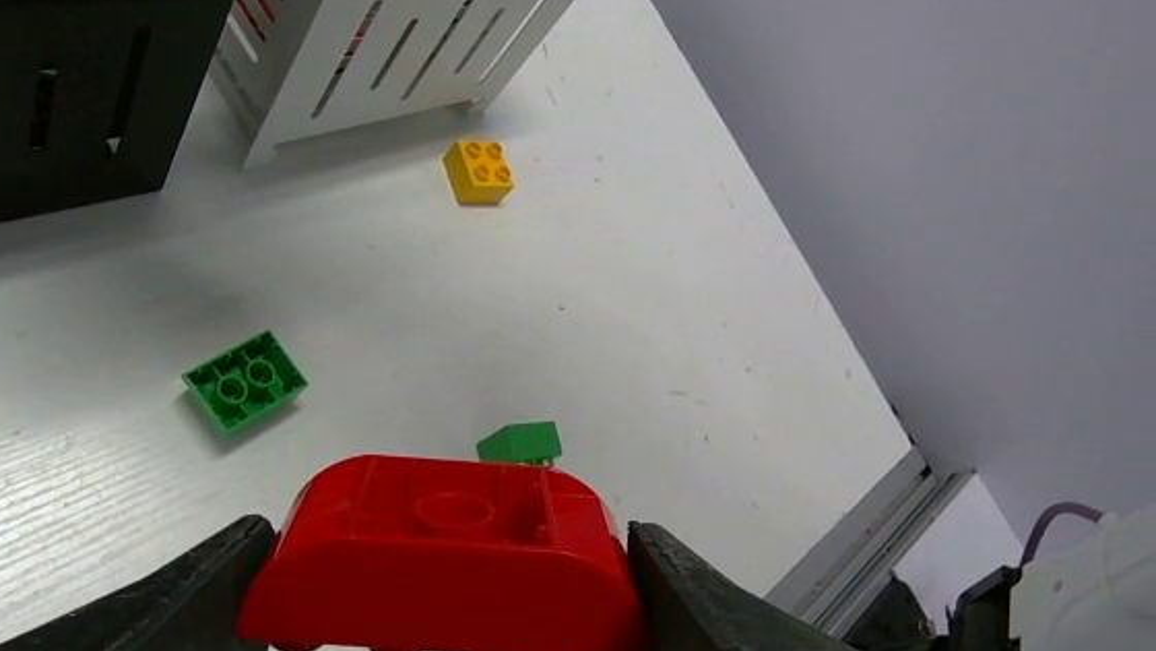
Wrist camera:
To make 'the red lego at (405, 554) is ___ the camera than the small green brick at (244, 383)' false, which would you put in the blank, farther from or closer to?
farther from

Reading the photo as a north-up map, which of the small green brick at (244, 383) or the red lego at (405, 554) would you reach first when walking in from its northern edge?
the small green brick

